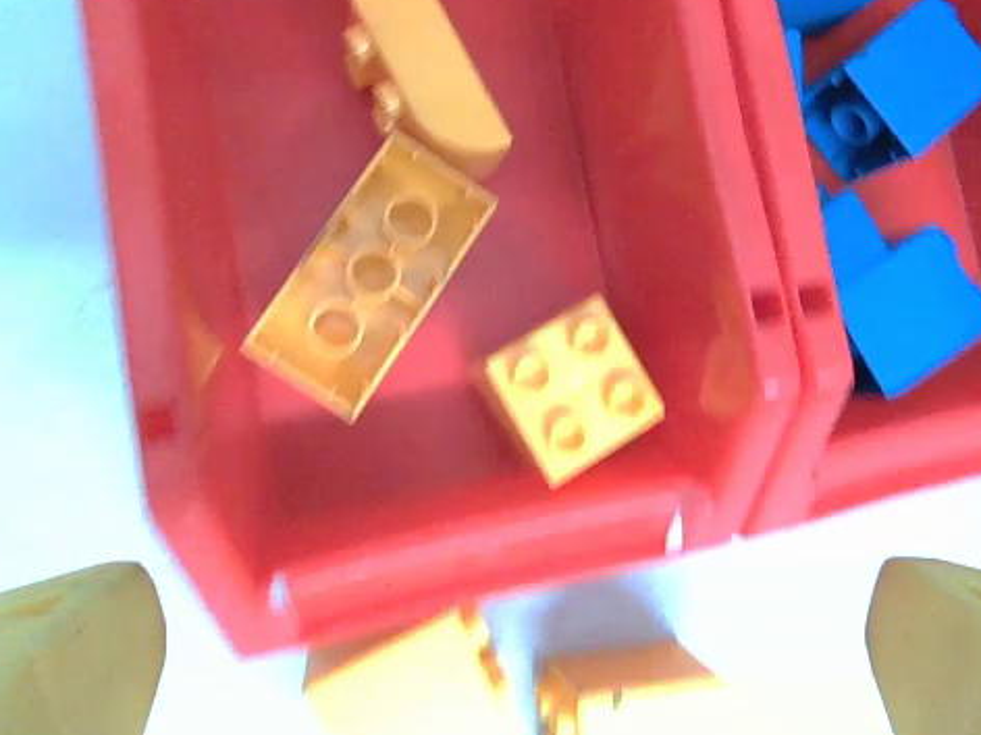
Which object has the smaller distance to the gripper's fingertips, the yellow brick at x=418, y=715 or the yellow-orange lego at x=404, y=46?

The yellow brick

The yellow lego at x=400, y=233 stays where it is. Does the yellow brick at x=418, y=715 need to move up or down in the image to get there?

Up

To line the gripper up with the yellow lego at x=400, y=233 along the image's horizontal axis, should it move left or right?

Left

